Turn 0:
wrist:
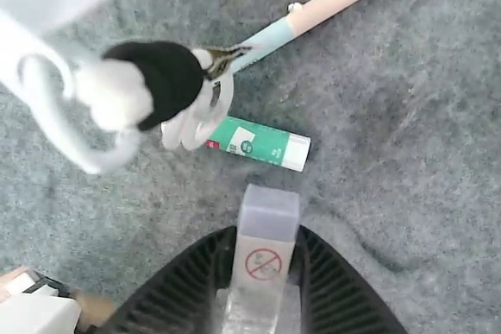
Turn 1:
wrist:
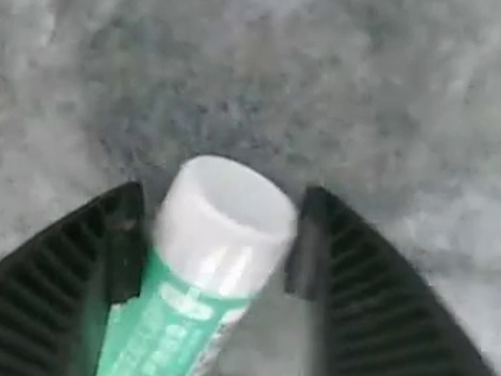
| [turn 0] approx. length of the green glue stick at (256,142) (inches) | 2.0 |
